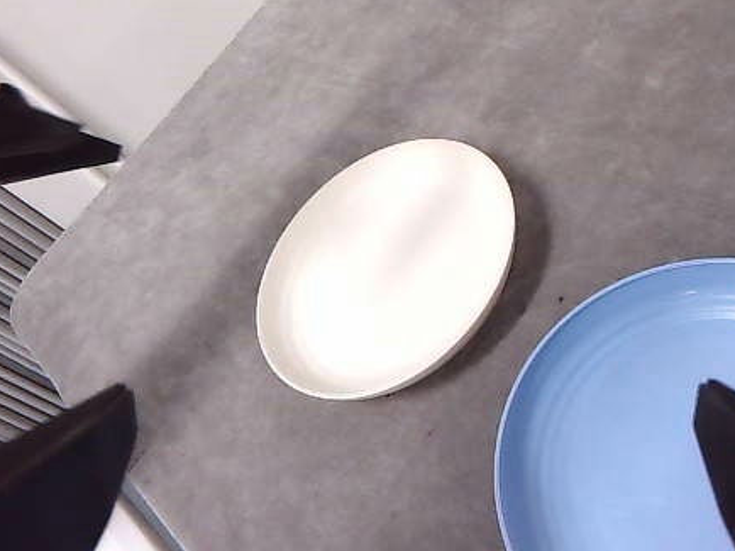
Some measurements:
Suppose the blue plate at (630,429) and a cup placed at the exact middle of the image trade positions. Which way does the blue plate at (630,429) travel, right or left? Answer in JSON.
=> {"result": "left"}
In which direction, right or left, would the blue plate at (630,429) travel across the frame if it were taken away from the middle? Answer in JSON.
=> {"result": "right"}
